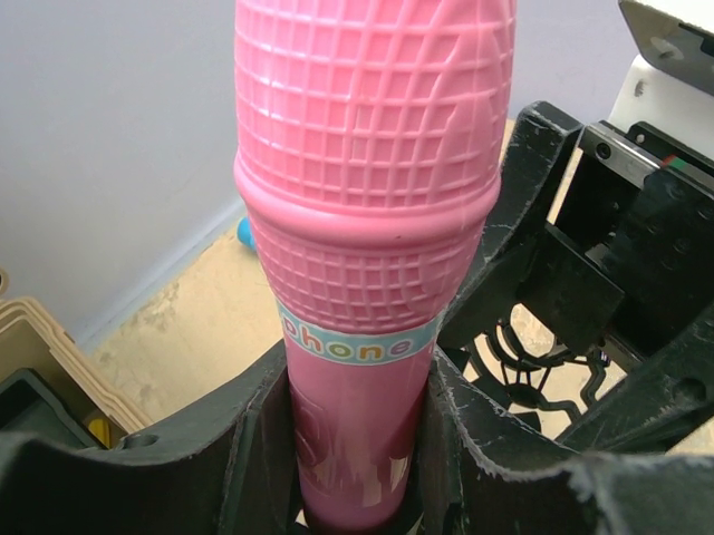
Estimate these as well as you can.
Report the point-to-point distance between the spot at pixel 241,443 and the spot at pixel 478,138. I need it in cm. Roughly 6.2 cm.
From the camera, how far is the spot at pixel 241,443, in cm? Roughly 8.2 cm.
Where along the depth axis is the spot at pixel 369,389, counting from the camera, in cm? Roughly 9.9 cm.
Taking depth into account, what's the distance between the spot at pixel 257,214 and the spot at pixel 675,74, in cm? Roughly 13.3 cm.
How much distance separates the camera from the spot at pixel 478,138, in cm? Roughly 6.7 cm.
What distance is the spot at pixel 335,323 from the camera at, in cm? Roughly 8.6 cm.
At what distance from the camera does the spot at pixel 675,74 appear, in cm? Roughly 13.5 cm.
